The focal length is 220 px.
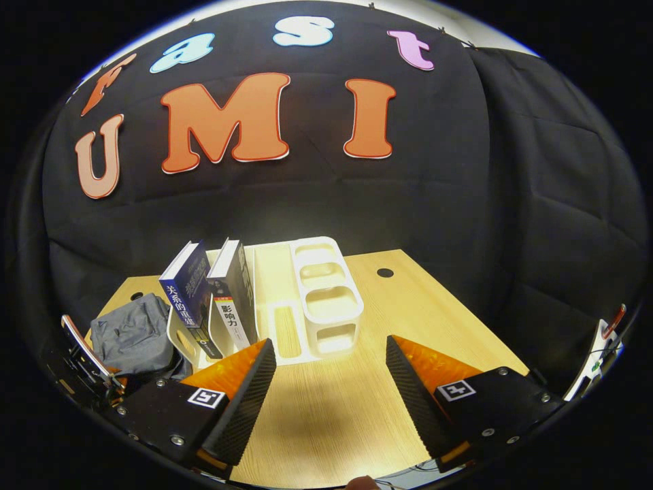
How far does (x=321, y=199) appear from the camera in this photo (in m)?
0.624

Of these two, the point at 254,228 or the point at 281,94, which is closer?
the point at 281,94

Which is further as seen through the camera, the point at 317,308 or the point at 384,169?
the point at 384,169

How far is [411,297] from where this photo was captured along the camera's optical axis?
1.844ft

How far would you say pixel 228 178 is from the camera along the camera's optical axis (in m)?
0.516

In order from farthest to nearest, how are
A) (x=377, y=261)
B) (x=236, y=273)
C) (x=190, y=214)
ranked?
(x=377, y=261) → (x=190, y=214) → (x=236, y=273)

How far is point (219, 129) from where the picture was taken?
0.424 meters

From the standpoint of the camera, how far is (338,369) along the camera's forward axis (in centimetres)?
34.9

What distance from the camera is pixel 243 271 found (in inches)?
15.67

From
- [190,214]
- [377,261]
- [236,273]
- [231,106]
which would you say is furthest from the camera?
[377,261]

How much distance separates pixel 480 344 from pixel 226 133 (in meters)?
0.844

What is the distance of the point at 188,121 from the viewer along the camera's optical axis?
0.380 meters

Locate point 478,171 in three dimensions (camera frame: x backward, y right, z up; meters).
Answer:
(-0.666, 0.604, 0.336)

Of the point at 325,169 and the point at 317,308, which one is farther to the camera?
the point at 325,169

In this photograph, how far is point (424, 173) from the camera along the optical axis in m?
0.643

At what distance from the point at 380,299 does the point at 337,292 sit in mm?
226

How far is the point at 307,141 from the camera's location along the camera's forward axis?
1.672 feet

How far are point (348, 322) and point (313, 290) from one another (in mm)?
88

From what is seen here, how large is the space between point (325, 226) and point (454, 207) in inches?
20.80

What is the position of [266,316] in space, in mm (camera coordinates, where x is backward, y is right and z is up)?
(-485, -142, -193)

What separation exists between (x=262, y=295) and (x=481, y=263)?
93.7cm

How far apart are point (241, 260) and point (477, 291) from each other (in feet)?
3.458

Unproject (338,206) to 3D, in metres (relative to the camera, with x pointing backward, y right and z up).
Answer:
(-0.651, 0.036, 0.132)
